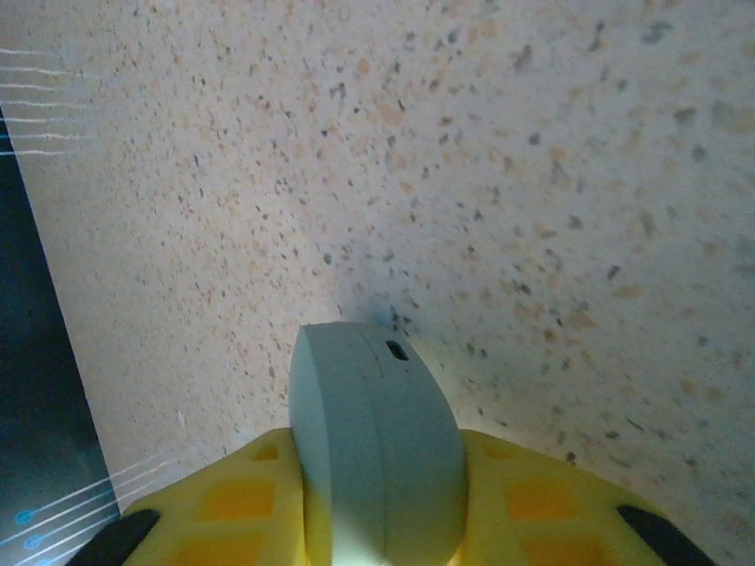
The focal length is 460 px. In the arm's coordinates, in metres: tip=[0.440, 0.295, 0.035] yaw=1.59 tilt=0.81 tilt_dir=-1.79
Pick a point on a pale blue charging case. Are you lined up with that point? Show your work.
Pale blue charging case: pixel (375, 436)
Where the gripper would land if lowered vertically: (454, 415)
Offset right in the image: about 0.011 m (measured in the arm's xy plane; from this camera angle, the point appears left of the landing spot)
Offset up in the image: about 0.018 m (measured in the arm's xy plane; from this camera angle, the point appears below the landing spot)
Image right, in the arm's axes = (cos(yaw), sin(yaw)) = (cos(1.59), sin(1.59)) = (-0.019, 1.000)
Image up, in the arm's axes = (-sin(yaw), cos(yaw)) = (-1.000, -0.019)
Move = offset right * image right + offset up * image up = 0.011 * (-0.019, 1.000) + 0.018 * (-1.000, -0.019) = (-0.018, 0.011) m
New position = tip + move = (0.440, 0.295) + (-0.018, 0.011) = (0.422, 0.306) m
Distance to move = sqrt((-0.018)^2 + 0.011^2) = 0.021 m
Lined up (within 0.02 m)? 0.021 >= 0.02, so no
